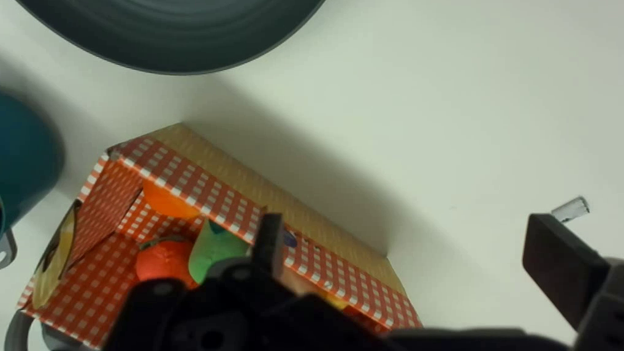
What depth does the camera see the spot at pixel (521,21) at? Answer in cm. 28.6 centimeters
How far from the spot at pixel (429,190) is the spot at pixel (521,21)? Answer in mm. 138 millimeters
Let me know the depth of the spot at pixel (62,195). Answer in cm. 40.6 centimeters
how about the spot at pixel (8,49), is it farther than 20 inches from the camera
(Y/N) N
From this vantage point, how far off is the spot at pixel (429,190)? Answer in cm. 35.9 centimeters
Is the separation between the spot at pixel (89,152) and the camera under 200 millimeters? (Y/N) N
